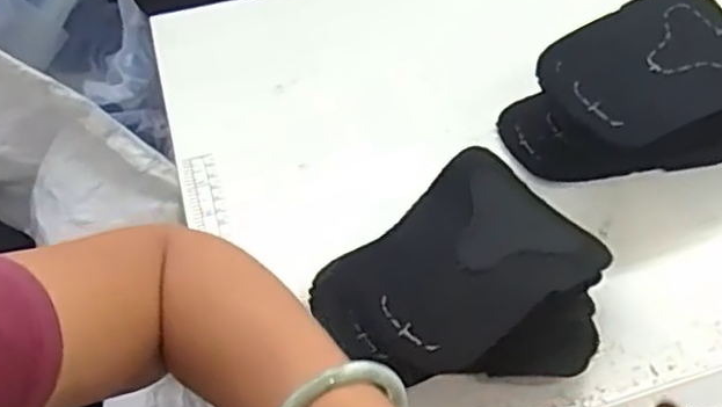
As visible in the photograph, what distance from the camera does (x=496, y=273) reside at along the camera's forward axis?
0.408 meters

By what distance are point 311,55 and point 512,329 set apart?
0.259 m

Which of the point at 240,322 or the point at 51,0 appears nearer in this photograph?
the point at 240,322

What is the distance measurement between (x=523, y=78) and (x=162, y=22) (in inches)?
11.18

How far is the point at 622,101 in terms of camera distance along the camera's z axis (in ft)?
1.469

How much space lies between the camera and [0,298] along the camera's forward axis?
0.922 ft

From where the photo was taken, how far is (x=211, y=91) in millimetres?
561

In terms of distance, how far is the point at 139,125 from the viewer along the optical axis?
76.1 cm

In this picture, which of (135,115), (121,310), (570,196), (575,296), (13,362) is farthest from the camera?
(135,115)

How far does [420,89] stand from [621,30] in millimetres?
146

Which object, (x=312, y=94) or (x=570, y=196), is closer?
(x=570, y=196)

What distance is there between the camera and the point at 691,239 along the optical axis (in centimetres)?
47.2

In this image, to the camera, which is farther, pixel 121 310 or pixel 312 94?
pixel 312 94

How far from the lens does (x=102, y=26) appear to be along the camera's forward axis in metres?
1.119

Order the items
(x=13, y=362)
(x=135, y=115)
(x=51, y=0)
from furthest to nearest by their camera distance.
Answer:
(x=51, y=0), (x=135, y=115), (x=13, y=362)

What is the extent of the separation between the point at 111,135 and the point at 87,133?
0.028 metres

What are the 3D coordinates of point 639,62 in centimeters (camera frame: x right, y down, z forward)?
(16.9, -8.6, 46.2)

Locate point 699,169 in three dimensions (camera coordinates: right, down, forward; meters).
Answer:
(0.223, -0.022, 0.504)

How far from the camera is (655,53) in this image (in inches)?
18.27

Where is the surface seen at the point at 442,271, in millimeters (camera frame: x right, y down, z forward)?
(44, 37, 413)

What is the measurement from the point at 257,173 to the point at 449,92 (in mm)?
155

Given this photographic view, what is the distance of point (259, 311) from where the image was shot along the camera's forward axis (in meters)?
0.333

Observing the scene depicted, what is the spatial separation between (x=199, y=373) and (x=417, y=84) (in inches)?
11.71
